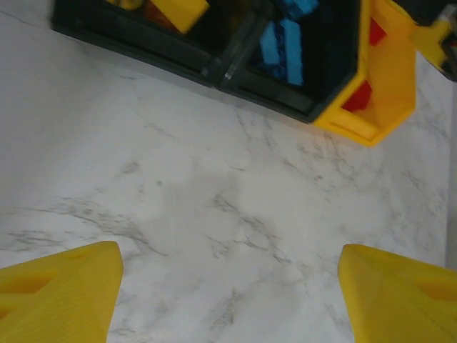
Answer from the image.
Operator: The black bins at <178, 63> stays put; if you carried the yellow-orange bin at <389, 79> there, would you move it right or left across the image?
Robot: Left.
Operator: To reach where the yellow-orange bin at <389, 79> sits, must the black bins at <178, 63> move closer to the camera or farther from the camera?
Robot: Farther.
